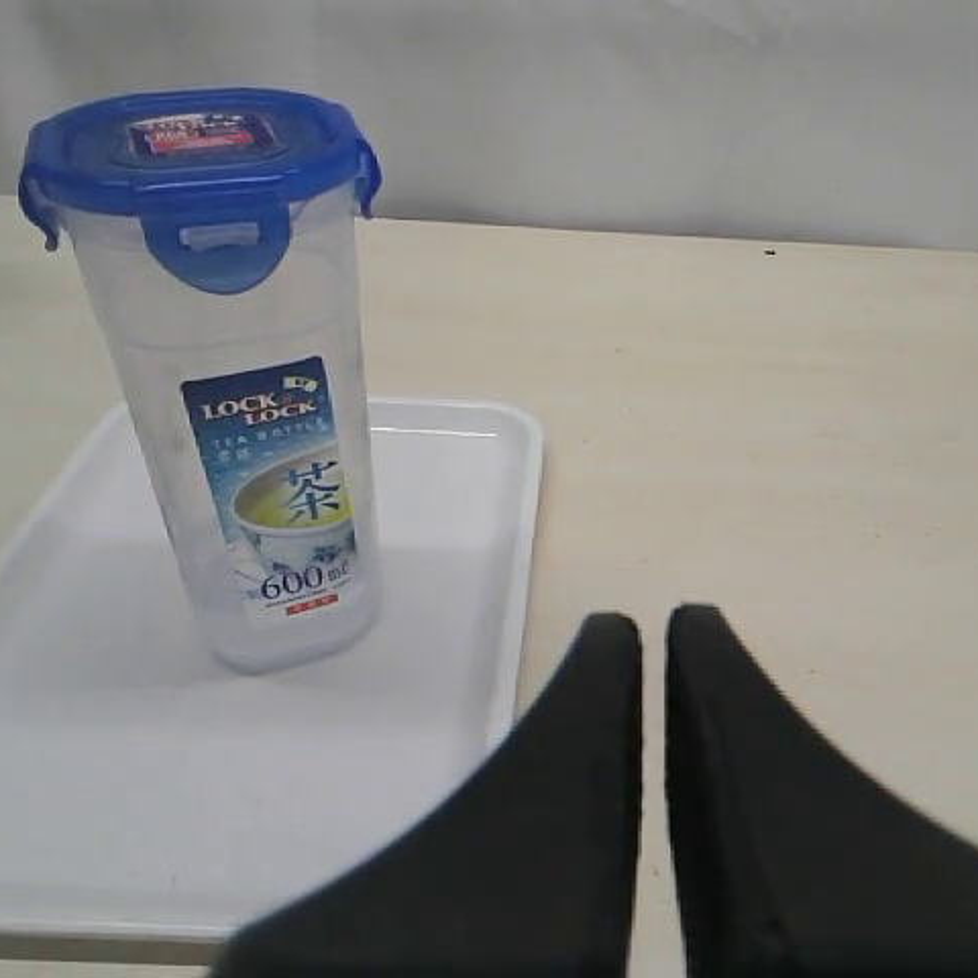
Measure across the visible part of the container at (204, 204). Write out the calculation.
Physical span ≈ 18.6 cm
Edge pixels: (161, 94), (378, 611)
Apparent span = sqrt((378 - 161)^2 + (611 - 94)^2) = 561 px
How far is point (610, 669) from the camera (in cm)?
9.7
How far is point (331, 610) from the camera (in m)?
0.35
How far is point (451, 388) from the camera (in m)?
0.53
